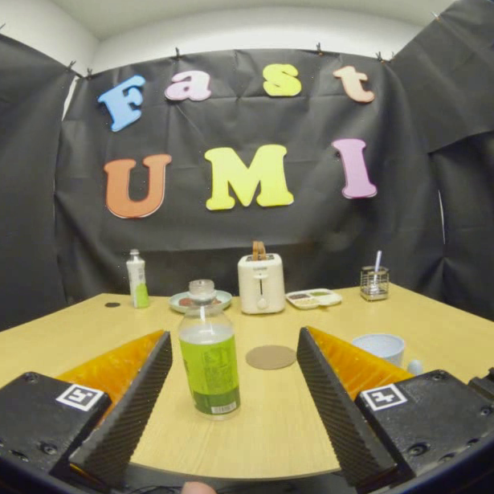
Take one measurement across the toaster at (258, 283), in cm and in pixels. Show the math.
True size: about 12.2 cm
Endpoints: (238, 285), (283, 282)
Size in the image = sqrt((283 - 238)^2 + (285 - 282)^2) = 45 px
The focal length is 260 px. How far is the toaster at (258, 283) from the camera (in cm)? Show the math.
Depth = focal length * true size / size in the image = 260 * 12.2 / 45 = 70.5 cm
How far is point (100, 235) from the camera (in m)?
1.01
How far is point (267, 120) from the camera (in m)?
1.03
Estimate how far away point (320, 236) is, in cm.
94.2
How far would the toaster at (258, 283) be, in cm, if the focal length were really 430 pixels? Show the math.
Depth = focal length * true size / size in the image = 430 * 12.2 / 45 = 116.6 cm
